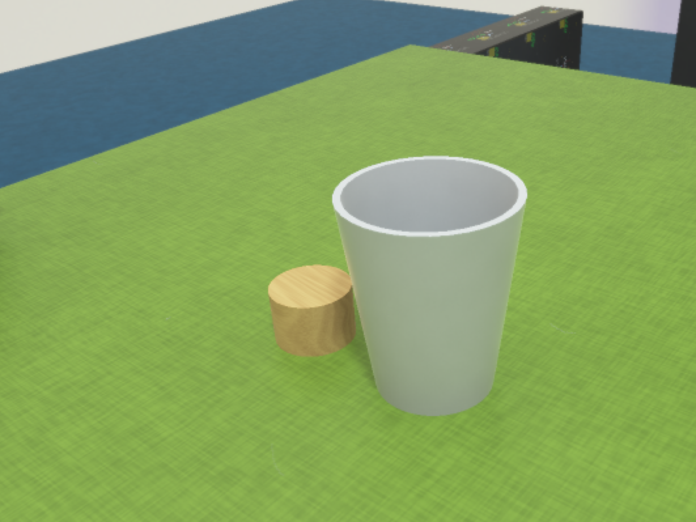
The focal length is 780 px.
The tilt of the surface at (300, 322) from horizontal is 90 deg.
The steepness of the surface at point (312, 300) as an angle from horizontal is 1 deg.
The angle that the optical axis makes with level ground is 29 deg.
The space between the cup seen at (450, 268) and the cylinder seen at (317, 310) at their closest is 2 centimetres.
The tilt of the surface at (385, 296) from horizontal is 83 deg.
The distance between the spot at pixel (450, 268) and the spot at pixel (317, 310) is 9 centimetres.
